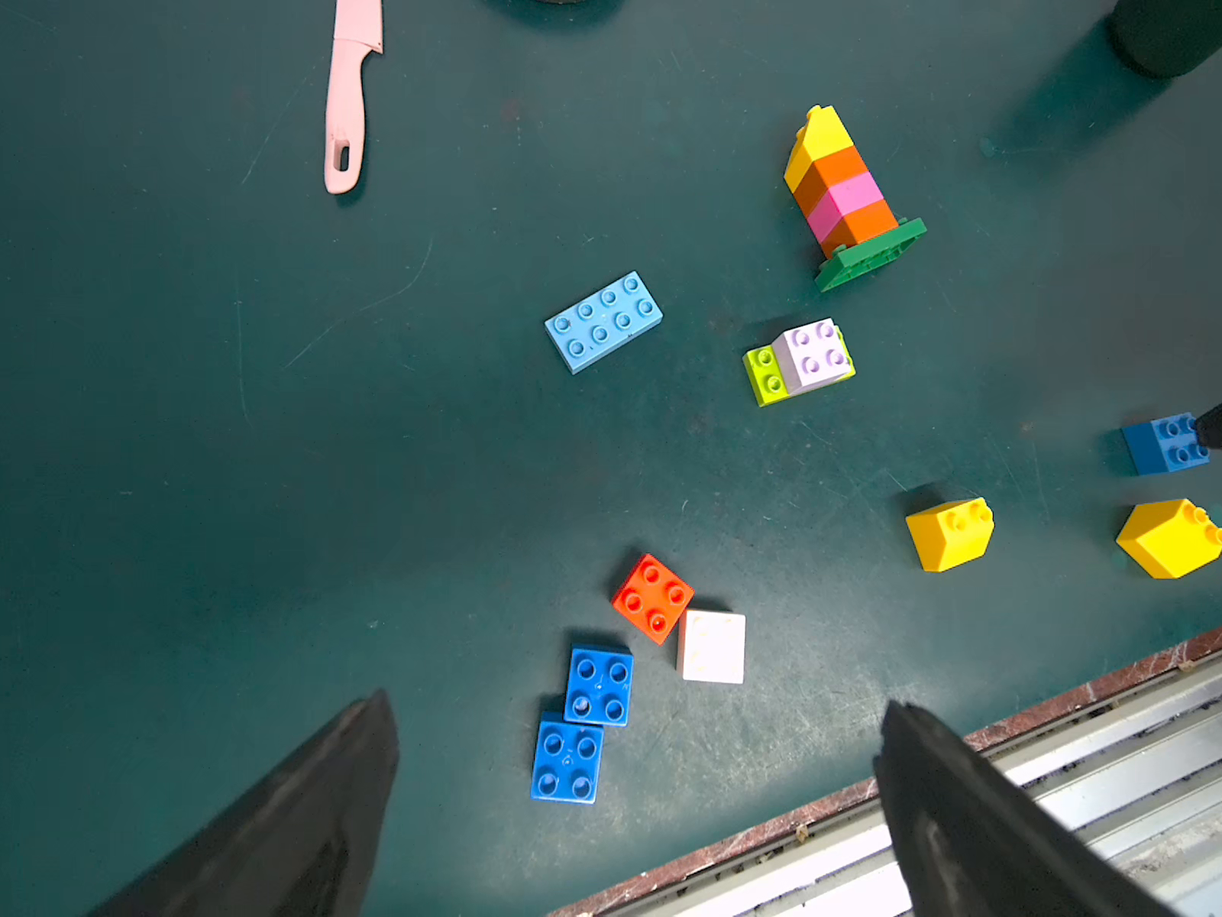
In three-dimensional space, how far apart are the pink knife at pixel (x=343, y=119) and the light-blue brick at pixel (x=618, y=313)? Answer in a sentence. Taking depth into account, the pink knife at pixel (x=343, y=119) and the light-blue brick at pixel (x=618, y=313) are 20.0 centimetres apart.
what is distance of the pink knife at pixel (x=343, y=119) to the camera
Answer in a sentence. In camera coordinates, the pink knife at pixel (x=343, y=119) has a depth of 30.8 centimetres.
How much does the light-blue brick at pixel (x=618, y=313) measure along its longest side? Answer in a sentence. The object referred to as the light-blue brick at pixel (x=618, y=313) is roughly 6.2 centimetres long.
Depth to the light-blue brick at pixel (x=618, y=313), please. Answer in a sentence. The distance between the camera and the light-blue brick at pixel (x=618, y=313) comes out to 29.9 centimetres.
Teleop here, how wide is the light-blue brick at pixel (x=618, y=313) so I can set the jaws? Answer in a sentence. A gripper closing on the light-blue brick at pixel (x=618, y=313) needs an opening of about 3.2 centimetres.
